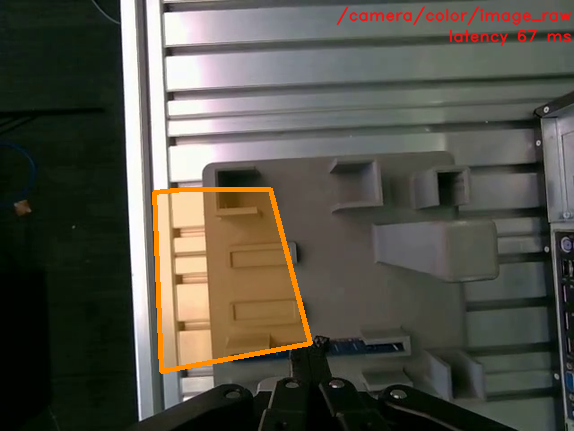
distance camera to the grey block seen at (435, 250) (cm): 16.7
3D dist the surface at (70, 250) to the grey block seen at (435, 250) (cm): 121.5
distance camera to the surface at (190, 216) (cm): 30.5
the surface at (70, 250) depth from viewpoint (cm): 111.7
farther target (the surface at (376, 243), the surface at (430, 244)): surface at (376, 243)
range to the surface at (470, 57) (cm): 31.4
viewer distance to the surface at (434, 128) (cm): 31.3
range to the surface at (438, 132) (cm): 31.2
